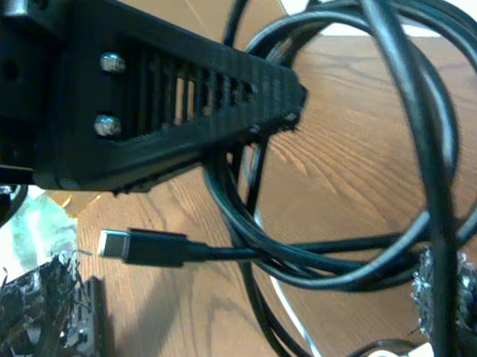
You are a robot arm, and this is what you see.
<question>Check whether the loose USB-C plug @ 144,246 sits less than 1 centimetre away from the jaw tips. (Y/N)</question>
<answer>N</answer>
